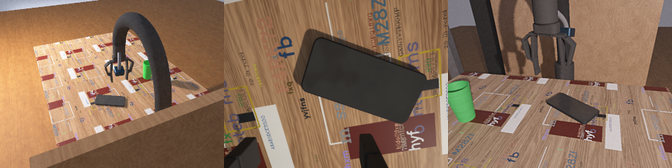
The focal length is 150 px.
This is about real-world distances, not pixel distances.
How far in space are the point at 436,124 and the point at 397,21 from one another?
0.155m

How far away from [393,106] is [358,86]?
5.6cm

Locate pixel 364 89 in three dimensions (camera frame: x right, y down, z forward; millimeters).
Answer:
(37, 8, 196)

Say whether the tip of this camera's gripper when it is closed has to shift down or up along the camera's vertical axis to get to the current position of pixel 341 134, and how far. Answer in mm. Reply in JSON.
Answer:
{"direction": "down", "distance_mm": 32}

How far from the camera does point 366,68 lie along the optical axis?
0.622 feet

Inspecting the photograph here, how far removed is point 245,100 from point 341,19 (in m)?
0.172

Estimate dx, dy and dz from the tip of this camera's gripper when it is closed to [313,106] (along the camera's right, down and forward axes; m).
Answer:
(-0.013, -0.013, 0.109)

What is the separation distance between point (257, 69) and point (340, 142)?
15.8 cm

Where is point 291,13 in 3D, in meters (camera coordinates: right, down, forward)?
(-0.055, -0.088, 0.185)

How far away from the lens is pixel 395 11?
0.597ft

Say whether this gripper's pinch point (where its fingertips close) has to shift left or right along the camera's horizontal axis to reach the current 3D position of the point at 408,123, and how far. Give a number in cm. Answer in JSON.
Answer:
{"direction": "right", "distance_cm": 12.4}

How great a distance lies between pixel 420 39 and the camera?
0.619 feet

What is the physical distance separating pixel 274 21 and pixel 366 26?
115 mm

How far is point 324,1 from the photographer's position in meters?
0.181

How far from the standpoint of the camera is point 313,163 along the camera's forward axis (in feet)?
0.761

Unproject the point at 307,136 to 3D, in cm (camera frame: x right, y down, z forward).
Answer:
(-4.3, 7.9, 22.2)

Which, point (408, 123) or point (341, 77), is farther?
point (408, 123)

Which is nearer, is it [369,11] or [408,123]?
[369,11]

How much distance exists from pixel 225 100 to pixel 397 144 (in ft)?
0.847

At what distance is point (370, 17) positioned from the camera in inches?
7.25

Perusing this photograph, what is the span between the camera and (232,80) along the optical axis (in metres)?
0.205

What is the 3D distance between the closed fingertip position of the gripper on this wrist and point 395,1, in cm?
18.6

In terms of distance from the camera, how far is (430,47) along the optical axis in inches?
7.50

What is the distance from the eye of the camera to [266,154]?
0.755 feet
